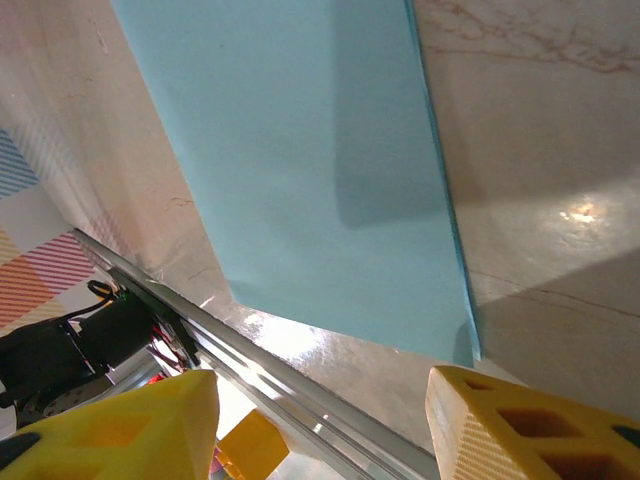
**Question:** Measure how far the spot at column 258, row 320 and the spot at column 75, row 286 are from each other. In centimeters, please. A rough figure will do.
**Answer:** Roughly 61 centimeters.

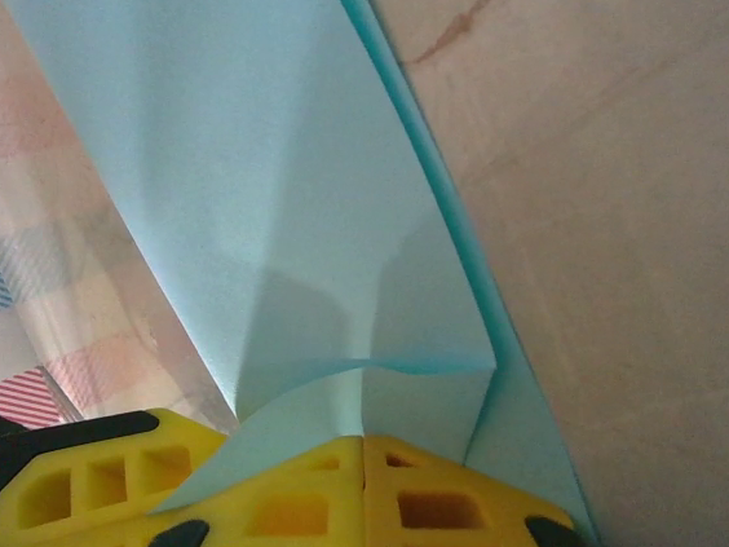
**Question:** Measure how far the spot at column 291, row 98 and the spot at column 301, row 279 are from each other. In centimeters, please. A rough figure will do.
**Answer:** Roughly 3 centimeters.

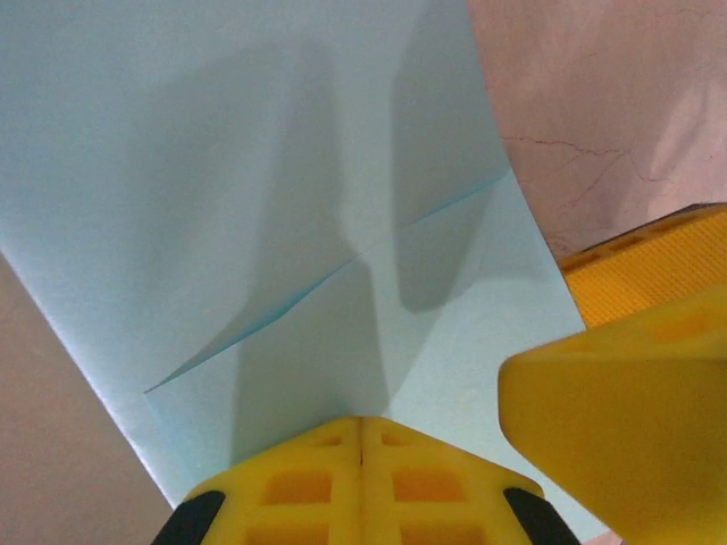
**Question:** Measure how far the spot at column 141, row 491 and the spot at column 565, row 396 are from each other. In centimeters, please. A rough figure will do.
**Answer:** Roughly 7 centimeters.

